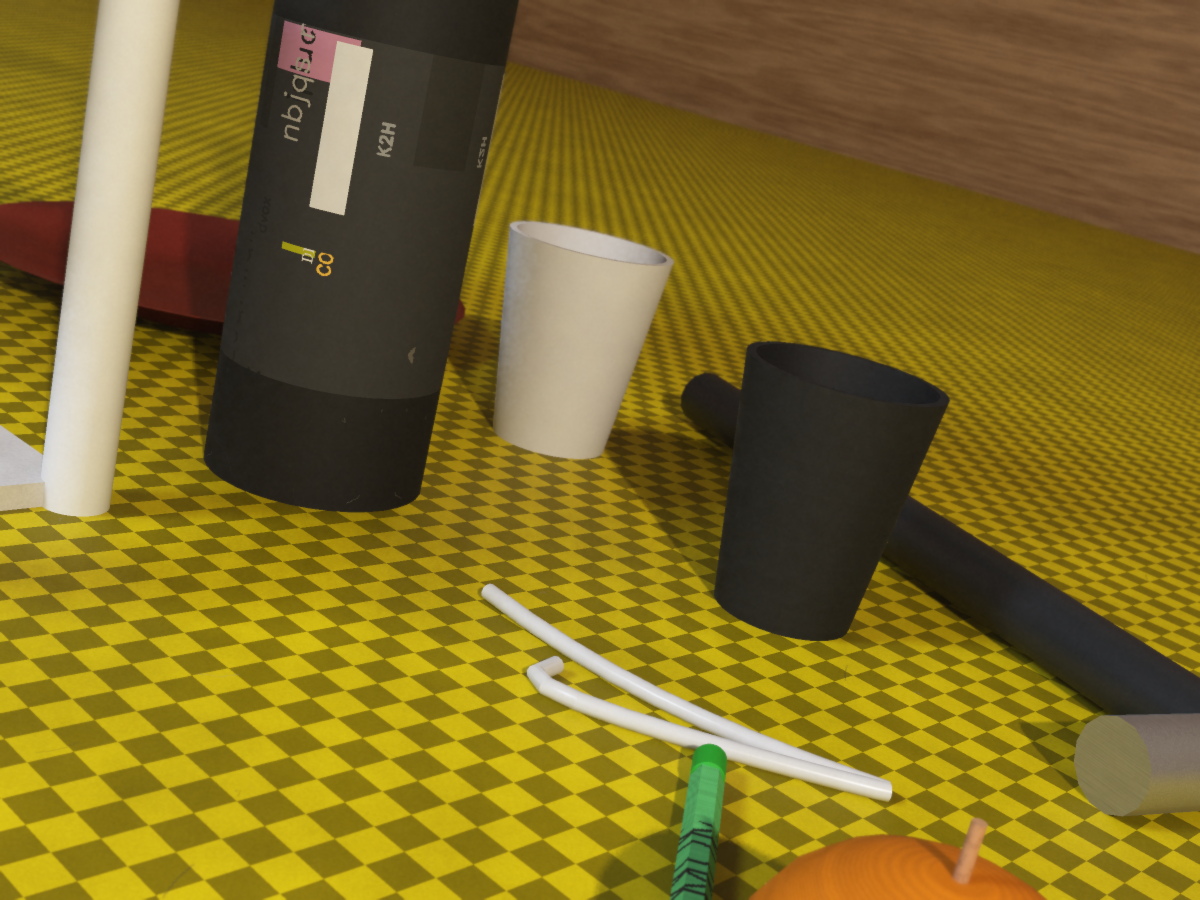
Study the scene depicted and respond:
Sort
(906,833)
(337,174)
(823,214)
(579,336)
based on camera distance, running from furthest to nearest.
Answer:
(823,214), (579,336), (337,174), (906,833)

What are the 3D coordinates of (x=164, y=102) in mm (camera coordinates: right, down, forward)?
(-121, -97, 409)

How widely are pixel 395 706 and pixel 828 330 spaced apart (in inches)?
28.14

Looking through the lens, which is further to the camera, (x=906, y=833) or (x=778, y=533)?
(x=778, y=533)

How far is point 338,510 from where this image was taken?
485mm

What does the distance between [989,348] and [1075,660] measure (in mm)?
682

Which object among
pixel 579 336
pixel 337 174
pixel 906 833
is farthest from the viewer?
pixel 579 336

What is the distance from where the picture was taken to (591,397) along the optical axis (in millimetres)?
591

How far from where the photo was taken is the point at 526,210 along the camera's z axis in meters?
1.27

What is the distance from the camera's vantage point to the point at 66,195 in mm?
884

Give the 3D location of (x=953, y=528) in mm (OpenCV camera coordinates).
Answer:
(129, 29, 537)

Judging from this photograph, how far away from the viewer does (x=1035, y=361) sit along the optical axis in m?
1.11

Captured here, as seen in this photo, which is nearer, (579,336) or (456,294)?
(456,294)

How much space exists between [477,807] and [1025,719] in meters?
0.20

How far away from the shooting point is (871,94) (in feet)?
10.47

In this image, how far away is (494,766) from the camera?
349mm

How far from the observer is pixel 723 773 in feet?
1.17

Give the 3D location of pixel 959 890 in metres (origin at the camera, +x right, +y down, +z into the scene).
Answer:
(0.055, 0.067, 0.224)

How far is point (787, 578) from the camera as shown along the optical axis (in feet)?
1.51

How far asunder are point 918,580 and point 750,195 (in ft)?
4.46

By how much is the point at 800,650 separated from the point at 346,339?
0.569 feet

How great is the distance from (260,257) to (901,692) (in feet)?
0.79

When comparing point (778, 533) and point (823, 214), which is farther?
point (823, 214)
